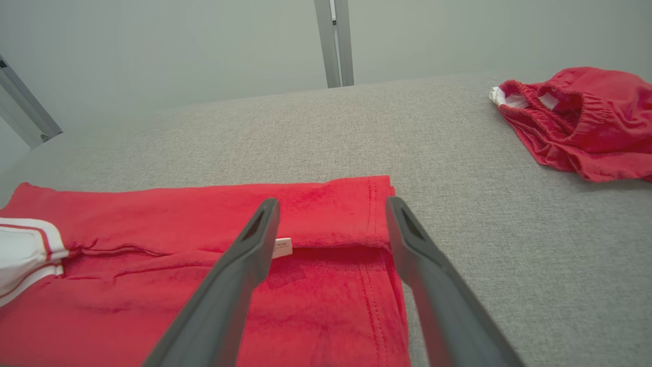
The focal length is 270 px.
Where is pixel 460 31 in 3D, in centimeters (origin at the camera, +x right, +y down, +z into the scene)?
(32.7, -37.1, 64.0)

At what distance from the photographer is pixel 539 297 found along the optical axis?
0.530 feet

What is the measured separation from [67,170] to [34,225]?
18.1 centimetres

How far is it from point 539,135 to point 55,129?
131.5 cm

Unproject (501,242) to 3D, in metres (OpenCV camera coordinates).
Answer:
(0.124, 0.042, 0.188)

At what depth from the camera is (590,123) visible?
205mm

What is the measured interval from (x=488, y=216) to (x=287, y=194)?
0.16 m

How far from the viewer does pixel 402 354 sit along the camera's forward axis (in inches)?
5.73

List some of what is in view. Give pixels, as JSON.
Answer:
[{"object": "hem", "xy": [379, 250]}]

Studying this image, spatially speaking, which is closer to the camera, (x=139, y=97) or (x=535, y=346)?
(x=535, y=346)

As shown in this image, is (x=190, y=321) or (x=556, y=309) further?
(x=556, y=309)

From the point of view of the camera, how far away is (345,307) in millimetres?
165

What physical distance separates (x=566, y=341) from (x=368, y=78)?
700 mm

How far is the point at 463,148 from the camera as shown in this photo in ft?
0.86

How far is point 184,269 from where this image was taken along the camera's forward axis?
0.20 meters

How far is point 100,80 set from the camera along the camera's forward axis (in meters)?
0.78

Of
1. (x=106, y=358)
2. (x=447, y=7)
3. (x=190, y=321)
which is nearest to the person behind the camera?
(x=190, y=321)

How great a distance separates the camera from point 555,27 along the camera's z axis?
0.61m
